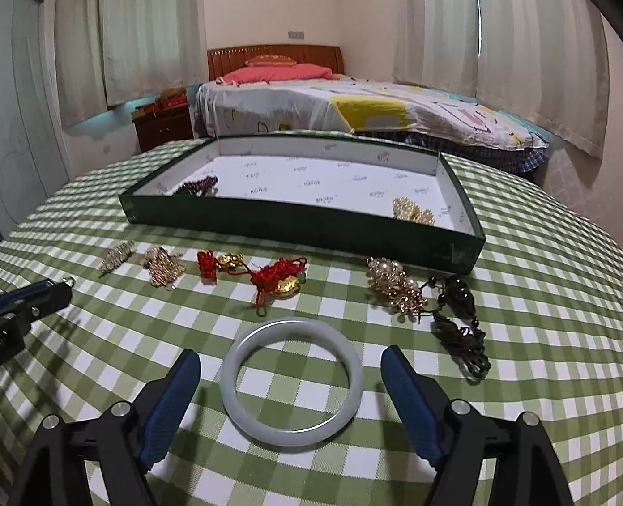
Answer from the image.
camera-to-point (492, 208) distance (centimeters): 29
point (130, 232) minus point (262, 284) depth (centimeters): 8
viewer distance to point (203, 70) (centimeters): 184
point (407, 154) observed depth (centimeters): 34
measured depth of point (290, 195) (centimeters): 28
